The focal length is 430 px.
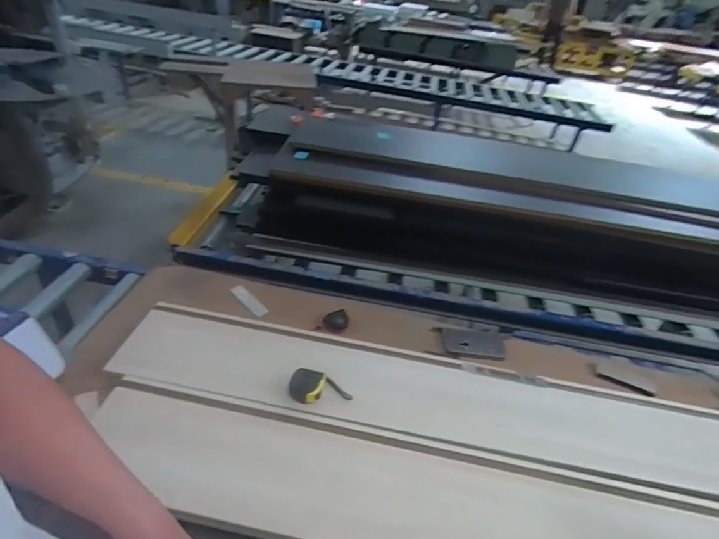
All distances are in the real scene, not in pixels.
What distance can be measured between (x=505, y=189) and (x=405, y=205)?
0.369 metres

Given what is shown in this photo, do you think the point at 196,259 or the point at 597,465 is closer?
the point at 597,465

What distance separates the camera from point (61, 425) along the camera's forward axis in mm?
410

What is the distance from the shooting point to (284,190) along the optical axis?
150.4 centimetres

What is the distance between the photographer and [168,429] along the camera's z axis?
0.879m

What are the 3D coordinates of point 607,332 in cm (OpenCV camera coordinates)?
(84.3, 21.4, 145.9)

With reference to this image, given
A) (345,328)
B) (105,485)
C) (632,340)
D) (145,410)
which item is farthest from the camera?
(632,340)

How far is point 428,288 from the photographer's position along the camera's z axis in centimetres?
151.9

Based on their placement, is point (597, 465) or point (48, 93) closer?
point (597, 465)

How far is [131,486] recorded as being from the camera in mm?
426

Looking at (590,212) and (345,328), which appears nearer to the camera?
(345,328)

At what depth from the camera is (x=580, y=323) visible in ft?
4.840

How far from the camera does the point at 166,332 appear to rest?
113.3 cm

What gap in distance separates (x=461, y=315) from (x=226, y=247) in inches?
34.98

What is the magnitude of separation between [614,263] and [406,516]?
1128 millimetres

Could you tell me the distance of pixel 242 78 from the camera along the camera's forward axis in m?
2.479

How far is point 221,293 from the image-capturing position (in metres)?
1.355

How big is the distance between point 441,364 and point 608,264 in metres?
0.756

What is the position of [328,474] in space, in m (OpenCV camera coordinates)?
(-0.061, 0.406, 0.850)

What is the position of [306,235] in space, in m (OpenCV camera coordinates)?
(-0.199, -0.127, 1.613)

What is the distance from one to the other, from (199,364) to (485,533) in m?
0.743

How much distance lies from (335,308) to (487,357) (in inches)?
18.20

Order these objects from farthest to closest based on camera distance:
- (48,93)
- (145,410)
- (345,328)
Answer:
(48,93) → (345,328) → (145,410)
